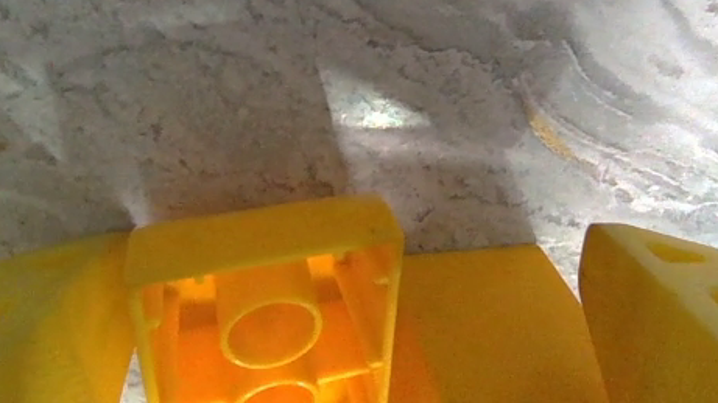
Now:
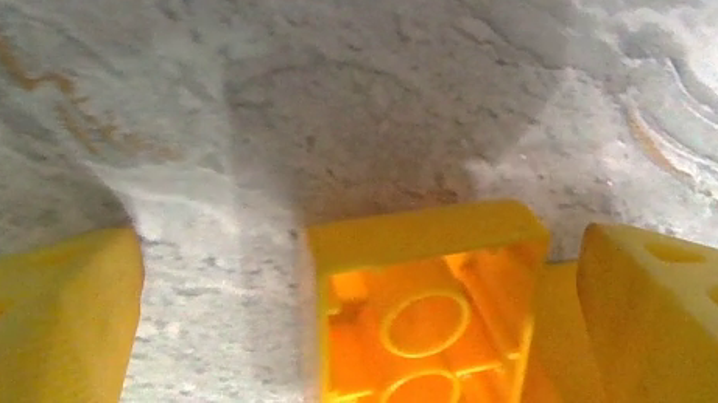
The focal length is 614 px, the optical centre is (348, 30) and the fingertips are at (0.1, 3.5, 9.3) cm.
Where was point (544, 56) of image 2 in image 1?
[423, 37]
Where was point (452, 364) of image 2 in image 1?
[310, 374]
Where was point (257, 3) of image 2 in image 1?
out of view
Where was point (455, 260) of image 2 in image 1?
[317, 260]
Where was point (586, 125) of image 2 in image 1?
[475, 111]
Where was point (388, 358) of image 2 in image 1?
[233, 370]
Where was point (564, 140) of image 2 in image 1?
[451, 128]
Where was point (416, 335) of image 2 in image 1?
[266, 344]
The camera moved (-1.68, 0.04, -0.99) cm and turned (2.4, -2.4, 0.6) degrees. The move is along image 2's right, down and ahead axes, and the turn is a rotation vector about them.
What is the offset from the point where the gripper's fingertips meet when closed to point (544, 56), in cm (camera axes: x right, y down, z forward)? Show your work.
Same point in image 1: (423, 37)
Lens distortion: small
Corrected for the turn = (423, 37) rotated by (-2.4, 2.4, -0.6) degrees = (450, 62)
Disparity in x = 450 - 544 = -94 px
Pixels from centre = 450 - 348 = 102 px
Depth = (focal length * move right - pixels from centre * move ahead) / disparity = (614 * (-1.68) - 102 * (-0.99)) / (-94) = (-1031.52 - (-100.98)) / (-94) = -930.54 / (-94) = 9.9 cm
Right of the camera = (x - centre x) * depth / focal length = (544 - 348) * 9.9 / 614 = 3.2 cm
Down from the camera = (y - centre y) * depth / focal length = (56 - 30) * 9.9 / 614 = 0.4 cm
From the fingertips = (right, down, depth) - fingertips = (3.2, 0.4, 9.9) - (0.1, 3.5, 9.3) = (3.1, -3.1, 0.6) cm
If I closed now, would that point be between the fingertips? no
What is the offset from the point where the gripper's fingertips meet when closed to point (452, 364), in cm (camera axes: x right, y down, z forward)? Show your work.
Same point in image 1: (310, 374)
Lens distortion: small
Corrected for the turn = (310, 374) rotated by (-2.4, 2.4, -0.6) degrees = (339, 408)
Disparity in x = 339 - 452 = -113 px
Pixels from centre = 339 - 348 = -9 px
Depth = (focal length * move right - pixels from centre * move ahead) / disparity = (614 * (-1.68) - (-9) * (-0.99)) / (-113) = (-1031.52 - 8.91) / (-113) = -1040.43 / (-113) = 9.2 cm
Right of the camera = (x - centre x) * depth / focal length = (452 - 348) * 9.2 / 614 = 1.6 cm
Down from the camera = (y - centre y) * depth / focal length = (364 - 30) * 9.2 / 614 = 5.0 cm
From the fingertips = (right, down, depth) - fingertips = (1.6, 5.0, 9.2) - (0.1, 3.5, 9.3) = (1.5, 1.5, -0.1) cm
If I closed now, would that point be between the fingertips? maybe
